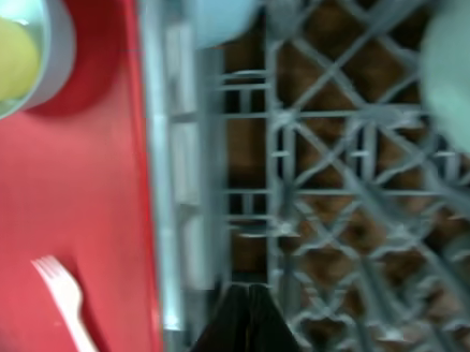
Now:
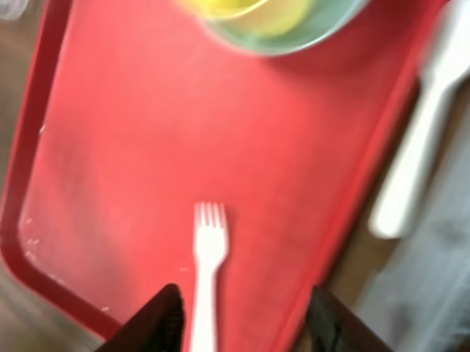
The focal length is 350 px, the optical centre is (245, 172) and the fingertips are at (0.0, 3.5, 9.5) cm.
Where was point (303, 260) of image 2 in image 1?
[143, 270]
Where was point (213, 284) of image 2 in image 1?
[82, 325]
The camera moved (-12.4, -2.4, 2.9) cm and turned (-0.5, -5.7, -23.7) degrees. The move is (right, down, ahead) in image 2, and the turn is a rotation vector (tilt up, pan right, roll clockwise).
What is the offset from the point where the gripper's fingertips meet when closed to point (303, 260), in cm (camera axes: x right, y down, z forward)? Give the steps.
Match in image 1: (143, 270)
Lens distortion: small
With the camera's turn undone = (143, 270) rotated by (0.5, 5.7, 23.7) degrees = (150, 223)
Shift in x = 150 - 303 = -153 px
Pixels from centre = 150 - 245 = -95 px
Depth = (focal length × move right - pixels from centre × move ahead) / shift = (350 × (-12.4) - (-95) × 2.9) / (-153) = (-4340 - (-275.5)) / (-153) = -4064.5 / (-153) = 26.6 cm
Right of the camera = (x - centre x) × depth / focal length = (303 - 245) × 26.6 / 350 = 4.4 cm
Down from the camera = (y - centre y) × depth / focal length = (260 - 172) × 26.6 / 350 = 6.7 cm
From the fingertips = (right, down, depth) - fingertips = (4.4, 6.7, 26.6) - (0.0, 3.5, 9.5) = (4.4, 3.2, 17.1) cm
Between the fingers? no
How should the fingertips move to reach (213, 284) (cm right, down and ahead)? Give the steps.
Match in image 1: (82, 325)
Lens distortion: small
With the camera's turn undone = (82, 325) rotated by (0.5, 5.7, 23.7) degrees = (78, 247)
Shift in x = 78 - 213 = -135 px
Pixels from centre = 78 - 245 = -167 px
Depth = (focal length × move right - pixels from centre × move ahead) / shift = (350 × (-12.4) - (-167) × 2.9) / (-135) = (-4340 - (-484.3)) / (-135) = -3855.7 / (-135) = 28.6 cm
Right of the camera = (x - centre x) × depth / focal length = (213 - 245) × 28.6 / 350 = -2.6 cm
Down from the camera = (y - centre y) × depth / focal length = (284 - 172) × 28.6 / 350 = 9.2 cm
From the fingertips = (right, down, depth) - fingertips = (-2.6, 9.2, 28.6) - (0.0, 3.5, 9.5) = (-2.6, 5.7, 19.1) cm
Between the fingers? no
